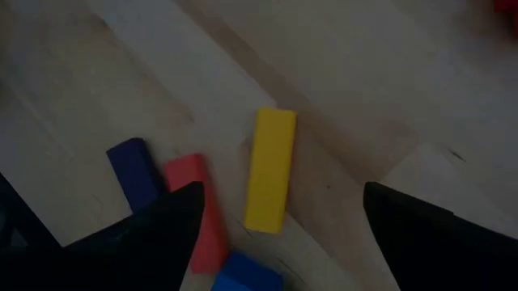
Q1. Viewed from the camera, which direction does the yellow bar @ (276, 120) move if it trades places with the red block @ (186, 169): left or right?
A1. left

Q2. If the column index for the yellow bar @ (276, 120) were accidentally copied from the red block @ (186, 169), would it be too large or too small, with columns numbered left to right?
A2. too small

